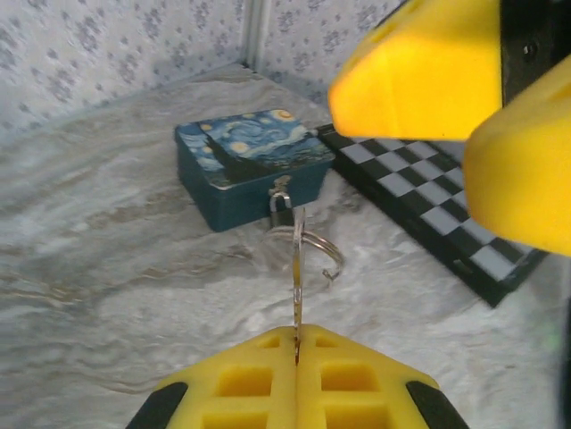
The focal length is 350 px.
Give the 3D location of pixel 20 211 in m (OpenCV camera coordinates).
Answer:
(-0.297, -0.004, 0.392)

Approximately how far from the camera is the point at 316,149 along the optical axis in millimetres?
456

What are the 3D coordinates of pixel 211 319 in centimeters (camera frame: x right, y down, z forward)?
(-7.2, 10.4, 34.8)

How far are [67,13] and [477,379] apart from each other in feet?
2.204

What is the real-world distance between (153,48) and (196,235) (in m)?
0.387

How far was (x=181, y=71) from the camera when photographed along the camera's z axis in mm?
686

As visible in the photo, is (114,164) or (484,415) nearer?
(484,415)

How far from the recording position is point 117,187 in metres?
0.446

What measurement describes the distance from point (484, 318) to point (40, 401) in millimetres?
451

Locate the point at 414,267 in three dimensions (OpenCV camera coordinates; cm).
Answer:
(16.7, 6.7, 44.5)

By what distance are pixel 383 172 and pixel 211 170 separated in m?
0.258

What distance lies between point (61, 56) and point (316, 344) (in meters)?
0.583

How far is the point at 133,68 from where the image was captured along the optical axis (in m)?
0.593

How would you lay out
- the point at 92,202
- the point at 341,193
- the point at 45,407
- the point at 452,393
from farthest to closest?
the point at 341,193 → the point at 92,202 → the point at 452,393 → the point at 45,407

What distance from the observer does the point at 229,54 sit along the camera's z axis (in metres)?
0.776

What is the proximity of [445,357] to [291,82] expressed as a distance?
2.113 feet

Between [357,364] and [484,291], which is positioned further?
[484,291]

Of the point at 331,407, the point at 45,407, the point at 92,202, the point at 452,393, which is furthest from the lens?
the point at 92,202

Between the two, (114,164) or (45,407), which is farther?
(114,164)

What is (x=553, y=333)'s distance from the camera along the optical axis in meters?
0.415

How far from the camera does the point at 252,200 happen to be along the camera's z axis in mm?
415

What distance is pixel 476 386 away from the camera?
0.349 metres

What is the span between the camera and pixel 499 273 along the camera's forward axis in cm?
41.2
